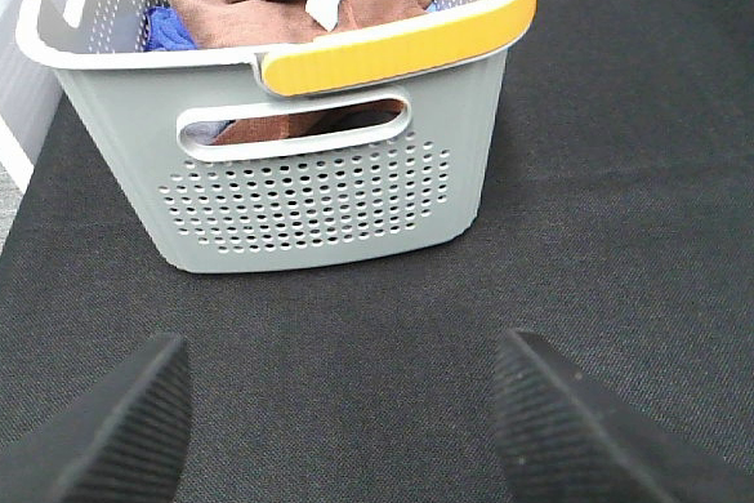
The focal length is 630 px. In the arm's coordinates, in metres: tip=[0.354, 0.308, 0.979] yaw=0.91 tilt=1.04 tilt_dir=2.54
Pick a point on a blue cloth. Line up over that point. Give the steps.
Blue cloth: pixel (165, 30)
Where the gripper would land: below the image
Error right in the image ≈ -0.150 m
Error up in the image ≈ 0.376 m
Image right, in the arm's axes = (cos(yaw), sin(yaw)) = (cos(0.91), sin(0.91)) = (0.614, 0.790)
Image up, in the arm's axes = (-sin(yaw), cos(yaw)) = (-0.790, 0.614)
Move = error right × image right + error up × image up = -0.150 × (0.614, 0.790) + 0.376 × (-0.790, 0.614) = (-0.389, 0.112) m
Goal = tip + move = (0.354, 0.308) + (-0.389, 0.112) = (-0.035, 0.420) m
Length of the move = √((-0.389)² + 0.112²) = 0.405 m
Already lined up (within 0.02 m)? 0.405 ≥ 0.02, so no
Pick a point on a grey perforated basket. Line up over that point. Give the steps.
Grey perforated basket: pixel (315, 187)
Where the gripper would land: below the image
Error right in the image ≈ -0.025 m
Error up in the image ≈ 0.191 m
Image right, in the arm's axes = (cos(yaw), sin(yaw)) = (cos(0.91), sin(0.91)) = (0.614, 0.790)
Image up, in the arm's axes = (-sin(yaw), cos(yaw)) = (-0.790, 0.614)
Move = error right × image right + error up × image up = -0.025 × (0.614, 0.790) + 0.191 × (-0.790, 0.614) = (-0.166, 0.098) m
Goal = tip + move = (0.354, 0.308) + (-0.166, 0.098) = (0.188, 0.406) m
Length of the move = √((-0.166)² + 0.098²) = 0.193 m
Already lined up (within 0.02 m)? 0.193 ≥ 0.02, so no
